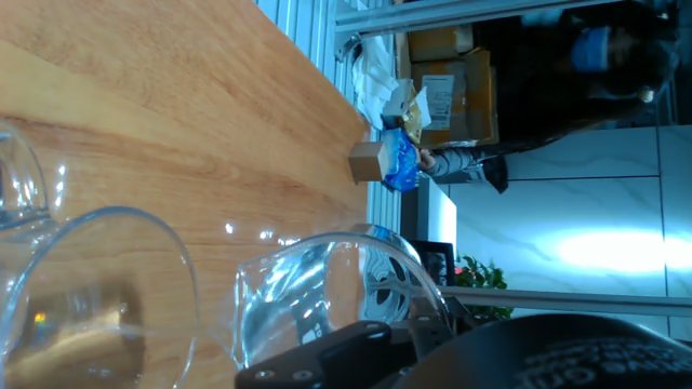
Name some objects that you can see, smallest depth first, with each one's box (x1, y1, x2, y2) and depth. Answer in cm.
- clear drinking glass: [0, 122, 199, 388]; 33.0 cm
- small brown cardboard box: [349, 143, 390, 183]; 78.2 cm
- blue plastic package: [383, 129, 418, 192]; 99.6 cm
- small brown cardboard box: [408, 25, 474, 63]; 114.5 cm
- large cardboard box: [412, 50, 500, 149]; 117.6 cm
- green potted plant: [456, 255, 514, 320]; 223.0 cm

